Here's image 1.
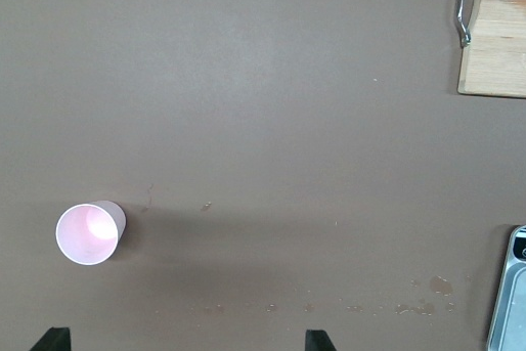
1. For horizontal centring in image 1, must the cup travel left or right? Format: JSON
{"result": "right"}
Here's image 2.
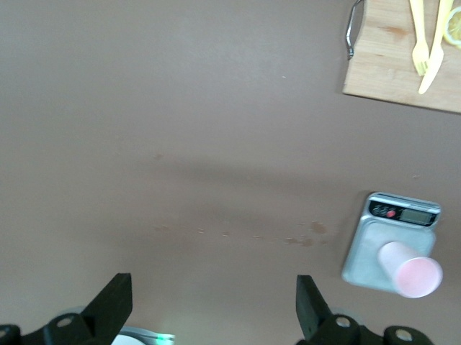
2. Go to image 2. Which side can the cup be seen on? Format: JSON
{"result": "right"}
